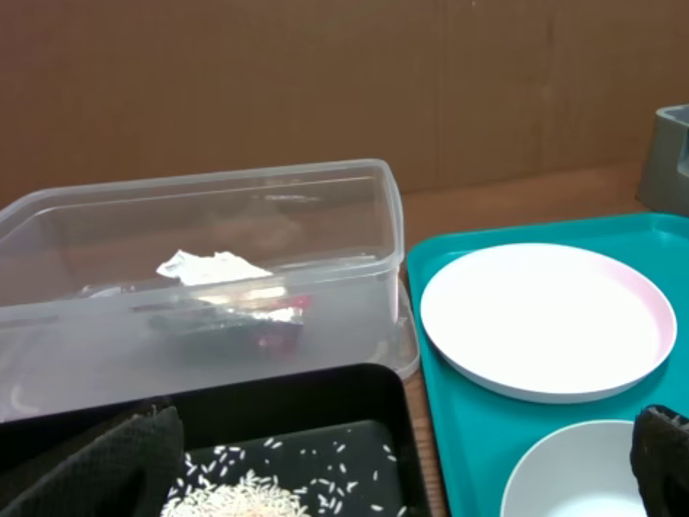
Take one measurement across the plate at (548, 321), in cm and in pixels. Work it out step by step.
Physical span ≈ 18.2 cm
Opposite edges: (423, 323), (675, 323)
Span in pixels = 675 - 423 = 252 px
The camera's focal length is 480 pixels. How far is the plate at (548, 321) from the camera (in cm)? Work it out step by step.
Distance = focal length · physical span / span in pixels = 480 · 18.2 / 252 = 34.7 cm
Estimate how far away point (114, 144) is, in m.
0.534
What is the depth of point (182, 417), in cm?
28.2
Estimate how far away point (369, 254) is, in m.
0.475
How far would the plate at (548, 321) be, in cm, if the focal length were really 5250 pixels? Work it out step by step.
Distance = focal length · physical span / span in pixels = 5250 · 18.2 / 252 = 379.2 cm
